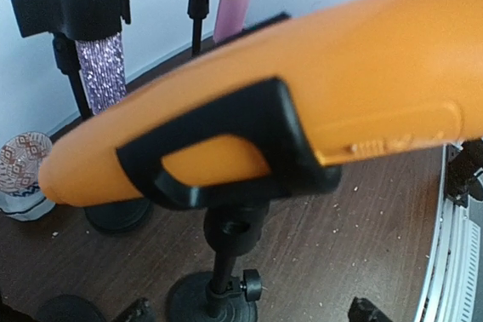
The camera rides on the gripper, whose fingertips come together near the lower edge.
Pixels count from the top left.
Q1. How should the jaws travel relative to themselves to get to the black clip at (84, 14) in cm? Format: JSON Use signs: + is left and down and forward.
A1. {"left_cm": 11.1, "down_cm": -11.7, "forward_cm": 11.3}

